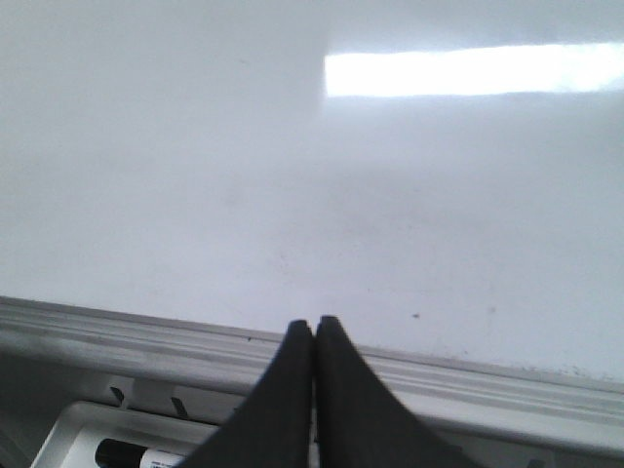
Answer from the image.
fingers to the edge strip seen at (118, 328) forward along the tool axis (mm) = 65
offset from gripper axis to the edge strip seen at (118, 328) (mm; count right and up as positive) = (-77, -33)
